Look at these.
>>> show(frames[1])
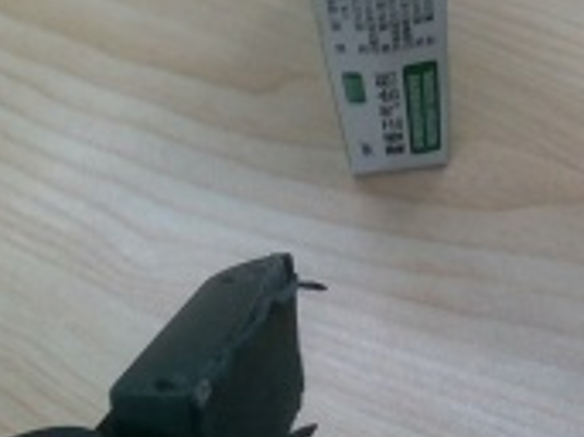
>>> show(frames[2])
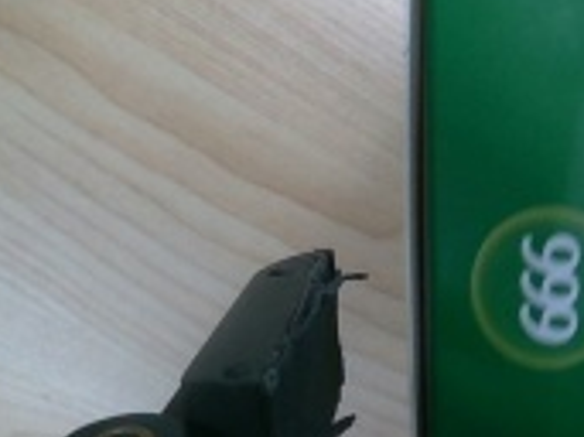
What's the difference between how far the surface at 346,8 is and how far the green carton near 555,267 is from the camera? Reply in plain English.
About 13.2 cm.
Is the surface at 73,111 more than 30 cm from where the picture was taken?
no
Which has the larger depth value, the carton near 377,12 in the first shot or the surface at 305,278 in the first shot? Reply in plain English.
My answer is the surface at 305,278 in the first shot.
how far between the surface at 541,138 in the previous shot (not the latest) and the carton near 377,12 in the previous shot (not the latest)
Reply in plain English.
Around 7.5 cm, point to point.
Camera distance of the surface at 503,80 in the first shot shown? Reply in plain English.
It's 21.9 cm away.
